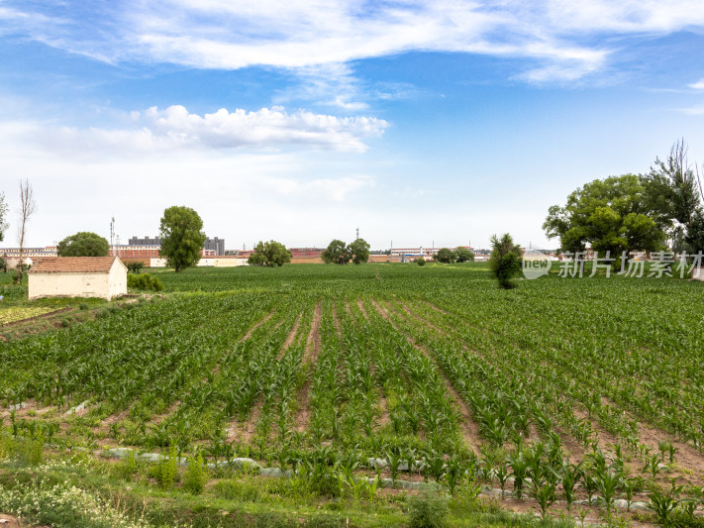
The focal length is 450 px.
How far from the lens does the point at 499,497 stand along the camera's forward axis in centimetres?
656

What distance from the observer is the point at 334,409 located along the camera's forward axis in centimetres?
948

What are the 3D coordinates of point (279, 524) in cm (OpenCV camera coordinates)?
(-87, 311, 541)

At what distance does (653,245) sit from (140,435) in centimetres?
6507

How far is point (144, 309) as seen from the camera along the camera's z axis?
26292 mm

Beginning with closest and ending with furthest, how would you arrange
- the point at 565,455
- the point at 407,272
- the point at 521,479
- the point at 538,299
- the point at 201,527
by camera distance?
the point at 201,527, the point at 521,479, the point at 565,455, the point at 538,299, the point at 407,272

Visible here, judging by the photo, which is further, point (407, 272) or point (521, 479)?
point (407, 272)

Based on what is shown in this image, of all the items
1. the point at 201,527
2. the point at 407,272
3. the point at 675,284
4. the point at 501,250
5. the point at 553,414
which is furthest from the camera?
the point at 407,272

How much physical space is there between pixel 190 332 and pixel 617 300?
26.5 metres

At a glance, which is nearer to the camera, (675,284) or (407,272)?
(675,284)

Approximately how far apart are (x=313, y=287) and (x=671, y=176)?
4740 centimetres

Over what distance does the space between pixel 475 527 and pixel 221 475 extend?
382 cm

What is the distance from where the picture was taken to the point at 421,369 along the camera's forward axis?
40.5 feet

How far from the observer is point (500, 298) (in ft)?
105

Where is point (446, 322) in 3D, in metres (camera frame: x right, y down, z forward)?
(4.58, 2.86, 22.24)

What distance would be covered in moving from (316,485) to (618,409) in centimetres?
718

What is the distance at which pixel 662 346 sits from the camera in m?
16.2

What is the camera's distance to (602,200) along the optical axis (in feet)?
198

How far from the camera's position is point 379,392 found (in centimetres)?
1134

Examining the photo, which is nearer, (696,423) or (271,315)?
(696,423)

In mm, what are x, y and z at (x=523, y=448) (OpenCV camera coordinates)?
(2902, 3129, 7753)

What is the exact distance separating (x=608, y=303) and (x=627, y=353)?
14.2 metres

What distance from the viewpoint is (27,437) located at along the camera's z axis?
800cm
